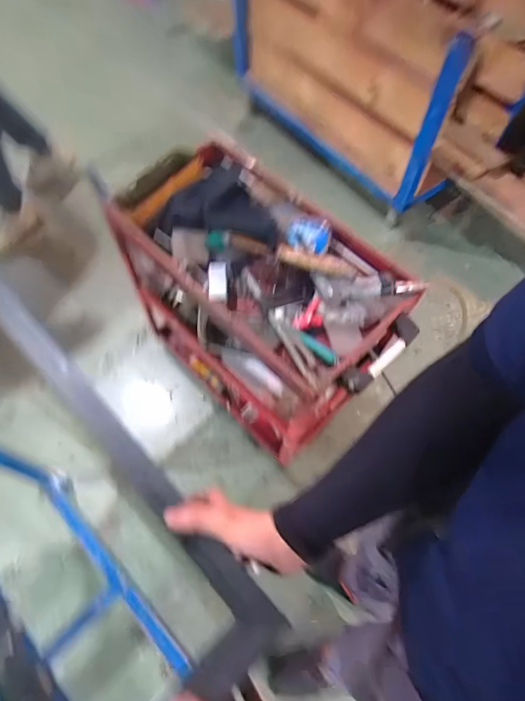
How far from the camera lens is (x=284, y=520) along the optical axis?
0.412 meters

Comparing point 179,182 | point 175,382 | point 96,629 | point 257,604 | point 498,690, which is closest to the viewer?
point 498,690

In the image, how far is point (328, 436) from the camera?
1475 mm

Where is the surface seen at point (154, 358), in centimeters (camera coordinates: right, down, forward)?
(-39.3, 3.0, 148.8)

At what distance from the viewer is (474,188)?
176.2 centimetres

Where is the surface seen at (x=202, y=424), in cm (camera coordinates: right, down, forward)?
(-21.1, 26.2, 144.2)

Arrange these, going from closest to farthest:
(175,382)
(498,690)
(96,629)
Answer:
(498,690) < (96,629) < (175,382)

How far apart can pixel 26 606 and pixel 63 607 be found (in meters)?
0.097

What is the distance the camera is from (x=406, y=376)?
5.304 feet

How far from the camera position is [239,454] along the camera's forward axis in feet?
4.691

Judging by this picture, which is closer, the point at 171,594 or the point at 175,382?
the point at 171,594

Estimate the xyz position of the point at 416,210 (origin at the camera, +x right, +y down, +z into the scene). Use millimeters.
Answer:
(690, -628, 1828)

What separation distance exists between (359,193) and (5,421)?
1.916 metres

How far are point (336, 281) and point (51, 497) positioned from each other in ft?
3.161

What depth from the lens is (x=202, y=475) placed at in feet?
4.566

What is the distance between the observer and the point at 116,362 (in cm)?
147.0

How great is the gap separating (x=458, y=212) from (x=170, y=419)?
1.592m

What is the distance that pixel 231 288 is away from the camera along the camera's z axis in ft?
3.054

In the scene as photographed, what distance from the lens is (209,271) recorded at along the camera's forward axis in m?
0.869

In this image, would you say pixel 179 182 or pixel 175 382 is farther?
pixel 175 382

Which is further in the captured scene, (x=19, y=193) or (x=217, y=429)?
(x=19, y=193)

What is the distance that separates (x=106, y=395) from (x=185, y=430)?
0.951 ft

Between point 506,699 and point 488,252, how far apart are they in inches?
77.27
